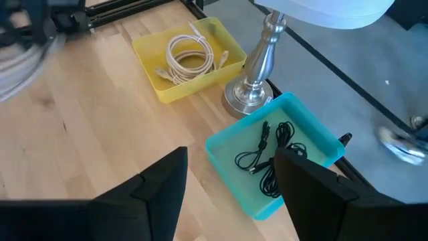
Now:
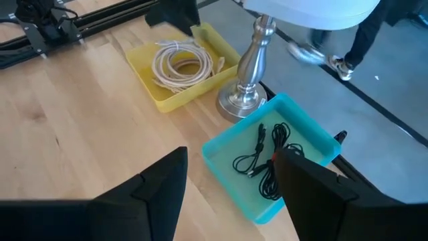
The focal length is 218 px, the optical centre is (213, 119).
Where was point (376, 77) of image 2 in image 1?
[387, 82]
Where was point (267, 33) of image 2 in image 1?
[277, 31]
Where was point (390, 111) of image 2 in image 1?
[398, 117]
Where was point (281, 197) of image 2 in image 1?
[280, 196]
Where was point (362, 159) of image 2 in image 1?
[365, 164]
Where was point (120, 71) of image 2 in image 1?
[128, 62]
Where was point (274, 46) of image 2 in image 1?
[283, 45]
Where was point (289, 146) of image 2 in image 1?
[292, 146]
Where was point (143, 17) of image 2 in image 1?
[154, 9]
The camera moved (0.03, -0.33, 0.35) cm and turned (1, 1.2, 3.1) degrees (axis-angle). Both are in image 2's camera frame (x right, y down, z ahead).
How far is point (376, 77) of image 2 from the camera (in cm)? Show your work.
Same point in image 1: (387, 82)
Lens distortion: small
With the camera's turn undone = (387, 82) rotated by (-1, -1.2, -3.1) degrees = (377, 77)
Parallax in x = 377 - 376 = 1 px, too small to triangulate
Depth by eye ~ 183.2 cm
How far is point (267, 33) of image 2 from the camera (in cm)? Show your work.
Same point in image 1: (277, 31)
Lens distortion: small
With the camera's turn undone = (277, 31) rotated by (-1, -1.2, -3.1) degrees = (267, 33)
Parallax in x = 267 - 267 = 0 px, too small to triangulate
Depth by eye ~ 36.9 cm
